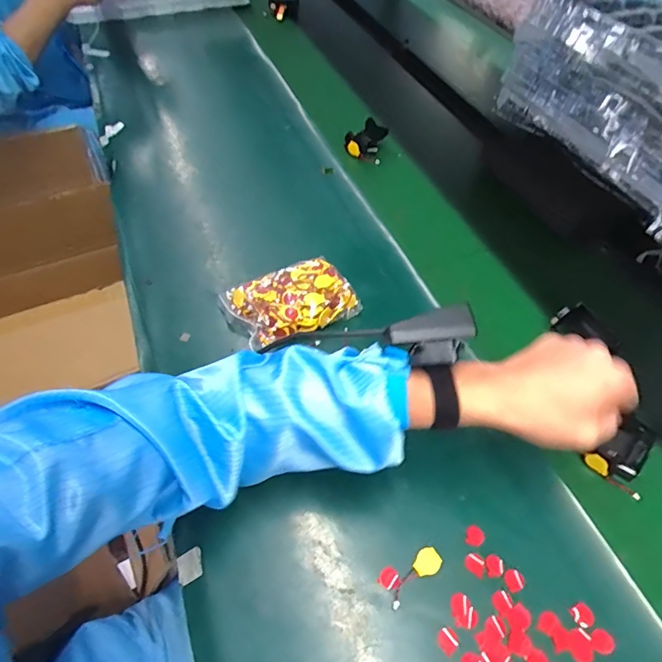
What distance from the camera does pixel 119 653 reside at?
1.604 ft

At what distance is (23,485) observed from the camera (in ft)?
0.77

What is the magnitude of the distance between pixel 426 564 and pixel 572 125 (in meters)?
0.70

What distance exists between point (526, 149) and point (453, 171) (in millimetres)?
450

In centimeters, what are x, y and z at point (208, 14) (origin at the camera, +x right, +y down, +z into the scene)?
(-26.3, -67.8, 96.3)

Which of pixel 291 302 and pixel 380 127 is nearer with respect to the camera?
pixel 291 302

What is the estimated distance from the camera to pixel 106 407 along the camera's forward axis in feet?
0.96

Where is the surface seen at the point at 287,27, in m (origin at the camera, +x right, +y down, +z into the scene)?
(-0.102, -0.706, 1.047)

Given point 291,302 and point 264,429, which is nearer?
point 264,429

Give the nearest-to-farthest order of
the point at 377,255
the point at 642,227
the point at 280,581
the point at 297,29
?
the point at 280,581, the point at 377,255, the point at 642,227, the point at 297,29

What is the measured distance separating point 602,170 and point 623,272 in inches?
6.68

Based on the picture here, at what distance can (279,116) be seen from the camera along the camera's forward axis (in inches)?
29.73

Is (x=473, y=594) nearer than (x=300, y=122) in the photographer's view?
Yes

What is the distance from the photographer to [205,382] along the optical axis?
0.34 m

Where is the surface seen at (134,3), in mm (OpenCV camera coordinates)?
(-381, -633, 869)

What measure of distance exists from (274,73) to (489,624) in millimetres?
863

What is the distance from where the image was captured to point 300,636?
1.172 ft

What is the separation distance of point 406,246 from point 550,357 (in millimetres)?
337

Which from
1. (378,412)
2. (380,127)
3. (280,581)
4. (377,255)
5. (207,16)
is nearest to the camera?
(378,412)

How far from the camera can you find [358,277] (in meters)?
0.57

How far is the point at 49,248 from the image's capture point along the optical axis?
0.81 m

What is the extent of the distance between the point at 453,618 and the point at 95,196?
2.540ft

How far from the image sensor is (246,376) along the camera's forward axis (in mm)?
340
